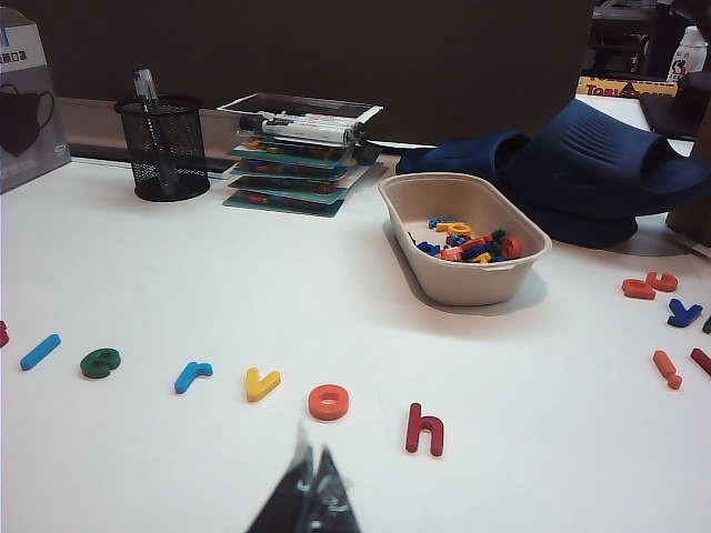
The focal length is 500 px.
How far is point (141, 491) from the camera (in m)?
0.253
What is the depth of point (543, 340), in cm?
36.5
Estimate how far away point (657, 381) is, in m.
0.330
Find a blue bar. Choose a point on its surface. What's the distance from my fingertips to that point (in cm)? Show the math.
Where the fingertips would meet: pixel (314, 461), depth ≈ 9.6 cm
Blue bar: pixel (41, 352), depth ≈ 33.8 cm
Forward = object depth - fingertip depth = 33.8 - 9.6 = 24.2 cm
Right of the fingertips ≈ -20.4 cm
Down from the fingertips ≈ 2.1 cm
Total distance = sqrt(forward^2 + right^2 + down^2) = sqrt(24.2^2 + (-20.4)^2 + 2.1^2) = 31.7 cm
